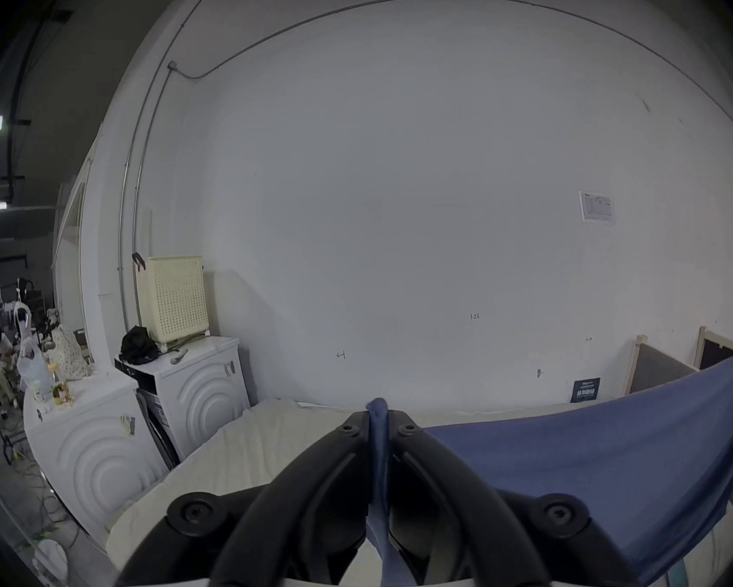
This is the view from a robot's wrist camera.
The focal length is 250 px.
Operator: Can you tell if point column 215, row 195 is more than 2.7 metres away from the camera?
Robot: No
Operator: Point column 437, row 223 is how far from the camera (m)? No need to be exact. Tell me briefly.
Robot: Its depth is about 1.03 metres.
Operator: What distance is point column 310, row 464 from the camera at (m)? No need to be exact. Tell me briefly.
Robot: That's 0.06 metres.
Operator: What's the depth to point column 299, row 138 (m)? No need to be exact. Tell me briefly.
Robot: That's 1.17 metres.
Operator: How far back from the lens is point column 219, row 439 (m)? No need to be exact. Tell me briefly.
Robot: Looks like 0.83 metres.
Operator: How far into the scene is point column 400, row 339, counting from the camera (m)? No need to be exact. Tell me briefly.
Robot: Somewhere near 1.12 metres.
Operator: Give me the range from the camera to point column 518, row 211. (Unit: m) No need to be exact. Tell me briefly.
Robot: It's roughly 0.91 metres from the lens.
